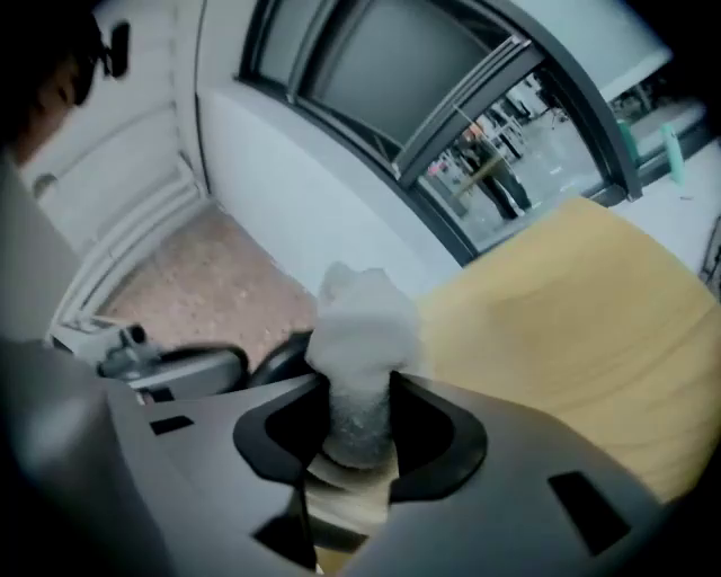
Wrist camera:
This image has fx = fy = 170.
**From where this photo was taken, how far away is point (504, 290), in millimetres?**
229 mm

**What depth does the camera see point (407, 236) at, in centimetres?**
70 cm

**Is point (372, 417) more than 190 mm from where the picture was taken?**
no

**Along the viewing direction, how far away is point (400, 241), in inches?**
27 in

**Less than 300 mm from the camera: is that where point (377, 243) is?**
no

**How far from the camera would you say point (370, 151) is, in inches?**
27 in

